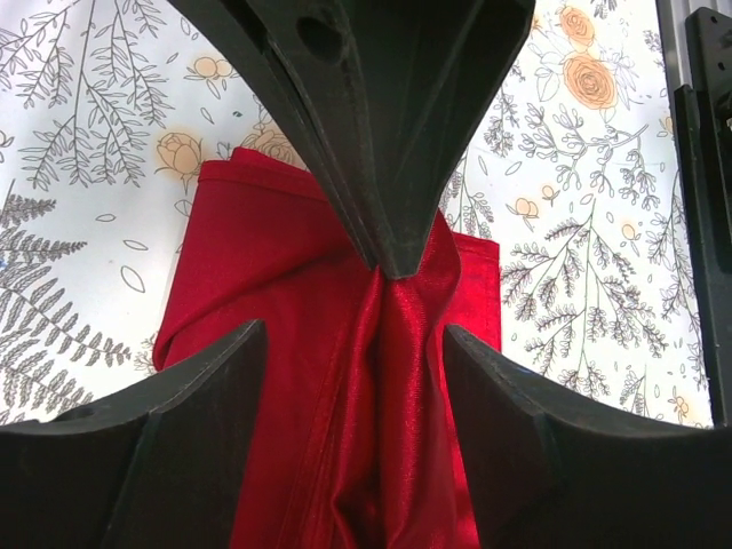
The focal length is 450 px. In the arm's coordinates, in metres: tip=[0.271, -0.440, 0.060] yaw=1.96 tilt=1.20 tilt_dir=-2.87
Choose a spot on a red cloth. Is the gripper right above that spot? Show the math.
Red cloth: at (355, 466)
Where the gripper would land: (352, 332)
Gap right in the picture ≈ 0.002 m
Gap up in the picture ≈ -0.042 m
Picture right, in the arm's axes = (cos(yaw), sin(yaw)) = (cos(1.96), sin(1.96)) = (-0.379, 0.925)
Picture up, in the arm's axes = (-sin(yaw), cos(yaw)) = (-0.925, -0.379)
Move = gap right × picture right + gap up × picture up = 0.002 × (-0.379, 0.925) + (-0.042) × (-0.925, -0.379) = (0.038, 0.018) m
Goal = tip + move = (0.271, -0.440) + (0.038, 0.018) = (0.309, -0.422) m
Distance to move = √(0.038² + 0.018²) = 0.042 m
Lined up (within 0.02 m)? 0.042 ≥ 0.02, so no
